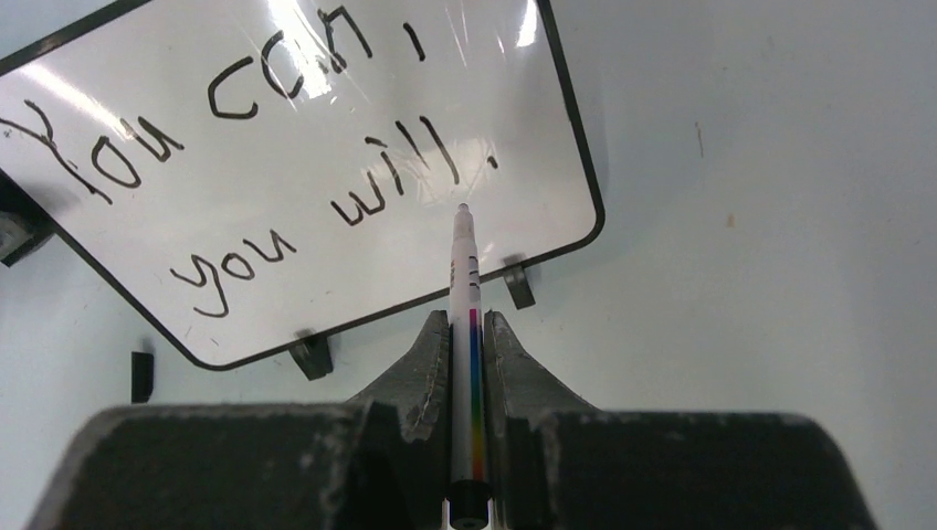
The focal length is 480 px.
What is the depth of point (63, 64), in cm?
22.2
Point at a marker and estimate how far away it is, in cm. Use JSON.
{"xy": [470, 490], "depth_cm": 8.7}
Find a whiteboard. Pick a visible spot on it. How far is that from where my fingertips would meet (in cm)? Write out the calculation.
Where the fingertips would meet: at (470, 321), depth ≈ 14.9 cm
Whiteboard: at (252, 142), depth ≈ 24.8 cm
Forward = object depth - fingertip depth = 24.8 - 14.9 = 9.9 cm
Right of the fingertips ≈ -11.5 cm
Down from the fingertips ≈ -8.2 cm
Distance = √(forward² + right² + down²) = √(9.9² + (-11.5)² + (-8.2)²) = 17.2 cm
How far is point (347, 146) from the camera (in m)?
0.252
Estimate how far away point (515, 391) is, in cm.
8.4
